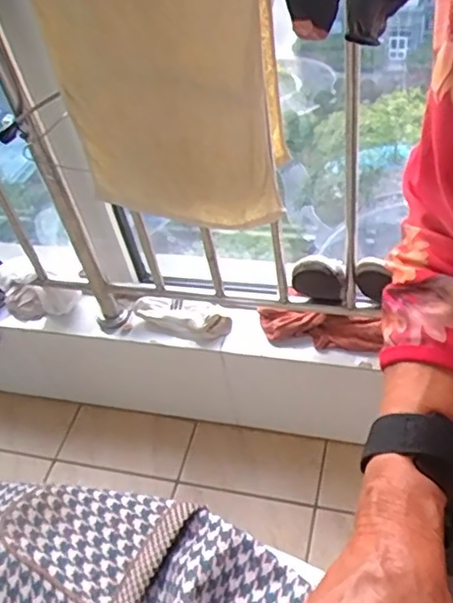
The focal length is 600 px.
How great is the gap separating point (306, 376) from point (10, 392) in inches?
30.50

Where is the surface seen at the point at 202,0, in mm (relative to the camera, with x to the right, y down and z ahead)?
(-28, -364, 723)

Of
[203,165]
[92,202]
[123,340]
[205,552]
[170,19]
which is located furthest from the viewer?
[123,340]

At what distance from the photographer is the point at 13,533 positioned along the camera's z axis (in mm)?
454

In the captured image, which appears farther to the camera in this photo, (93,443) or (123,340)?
(93,443)

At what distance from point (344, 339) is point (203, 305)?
0.282 meters

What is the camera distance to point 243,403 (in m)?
1.305

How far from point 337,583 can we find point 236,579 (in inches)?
6.76

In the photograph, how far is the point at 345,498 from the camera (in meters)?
1.203

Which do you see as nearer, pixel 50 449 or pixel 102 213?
pixel 102 213

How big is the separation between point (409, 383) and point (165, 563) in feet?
0.723

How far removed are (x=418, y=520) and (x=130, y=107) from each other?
70.0 cm

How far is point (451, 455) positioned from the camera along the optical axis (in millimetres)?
297

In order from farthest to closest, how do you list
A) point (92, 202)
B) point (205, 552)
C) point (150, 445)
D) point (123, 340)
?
point (150, 445), point (123, 340), point (92, 202), point (205, 552)

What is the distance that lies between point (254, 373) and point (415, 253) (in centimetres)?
87.1

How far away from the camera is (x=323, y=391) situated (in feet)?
3.906

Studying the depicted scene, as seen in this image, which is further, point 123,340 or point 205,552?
point 123,340

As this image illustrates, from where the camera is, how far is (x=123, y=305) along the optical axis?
1.245 meters

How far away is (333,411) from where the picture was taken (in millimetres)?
1238

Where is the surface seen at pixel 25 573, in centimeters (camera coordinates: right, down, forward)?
(-14.3, 19.3, 43.0)

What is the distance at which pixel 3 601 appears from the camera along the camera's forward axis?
422 mm

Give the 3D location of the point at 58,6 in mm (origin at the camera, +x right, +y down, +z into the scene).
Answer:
(-211, -370, 752)

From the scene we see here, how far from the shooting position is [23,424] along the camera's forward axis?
4.793 feet
